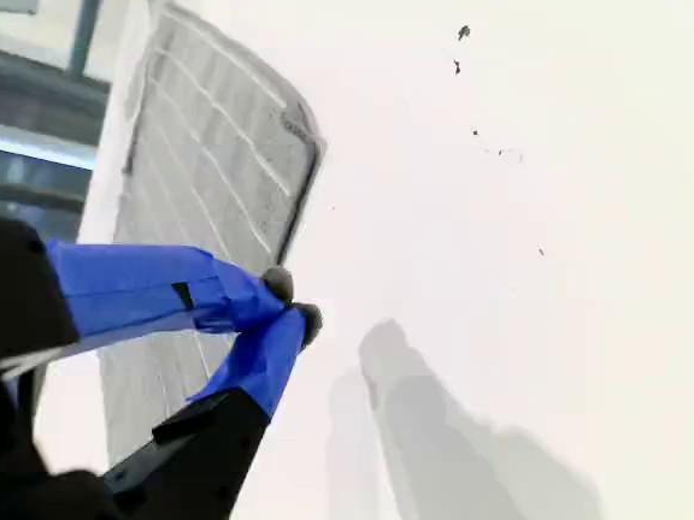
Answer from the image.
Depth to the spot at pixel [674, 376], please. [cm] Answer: 8.8 cm
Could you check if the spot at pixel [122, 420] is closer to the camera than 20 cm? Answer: no
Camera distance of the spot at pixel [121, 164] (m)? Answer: 0.540 m
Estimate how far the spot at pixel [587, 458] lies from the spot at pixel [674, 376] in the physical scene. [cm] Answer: 2.2 cm
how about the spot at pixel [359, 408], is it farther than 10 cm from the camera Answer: yes
